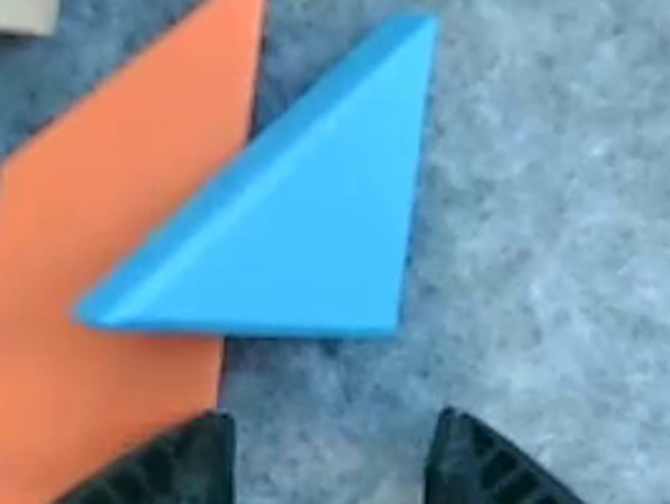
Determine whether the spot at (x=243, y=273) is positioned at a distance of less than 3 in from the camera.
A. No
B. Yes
A.

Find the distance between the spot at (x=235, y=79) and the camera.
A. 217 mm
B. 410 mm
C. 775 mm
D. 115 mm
D.

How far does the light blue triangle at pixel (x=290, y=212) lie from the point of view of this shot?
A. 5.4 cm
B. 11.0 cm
B.

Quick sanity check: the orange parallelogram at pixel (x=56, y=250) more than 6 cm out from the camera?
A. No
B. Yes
B.

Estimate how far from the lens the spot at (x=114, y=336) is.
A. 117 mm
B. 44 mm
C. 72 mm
A.

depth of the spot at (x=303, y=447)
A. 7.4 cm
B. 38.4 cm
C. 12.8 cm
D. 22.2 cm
C.

